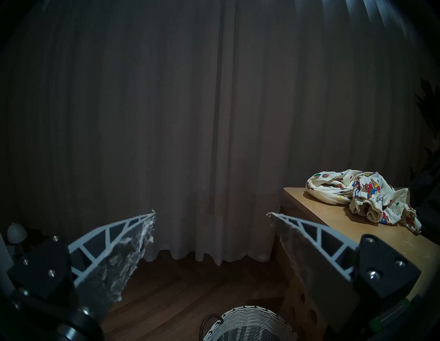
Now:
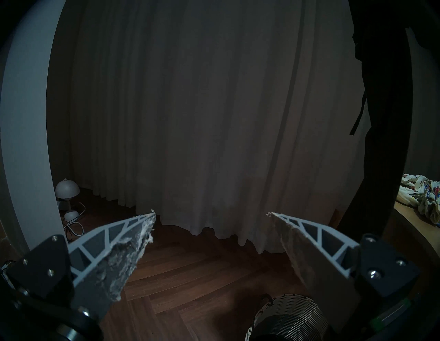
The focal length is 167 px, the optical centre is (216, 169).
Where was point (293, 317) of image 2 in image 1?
[251, 328]
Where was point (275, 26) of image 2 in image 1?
[195, 40]
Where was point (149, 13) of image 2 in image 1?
[73, 41]
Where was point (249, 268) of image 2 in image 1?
[209, 283]
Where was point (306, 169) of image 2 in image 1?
[245, 175]
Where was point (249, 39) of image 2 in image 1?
[171, 56]
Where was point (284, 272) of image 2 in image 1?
[245, 279]
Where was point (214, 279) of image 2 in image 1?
[175, 302]
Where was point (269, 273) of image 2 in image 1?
[230, 284]
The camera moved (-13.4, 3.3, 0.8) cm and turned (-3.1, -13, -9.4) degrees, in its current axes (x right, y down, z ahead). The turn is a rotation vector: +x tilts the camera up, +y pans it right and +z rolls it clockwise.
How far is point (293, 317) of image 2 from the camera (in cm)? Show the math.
Same point in image 1: (251, 328)
Lens distortion: too large to triangulate
Depth by eye: about 51.9 cm
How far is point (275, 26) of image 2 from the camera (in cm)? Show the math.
Same point in image 1: (195, 40)
Lens distortion: too large to triangulate
Depth by eye: about 81.4 cm
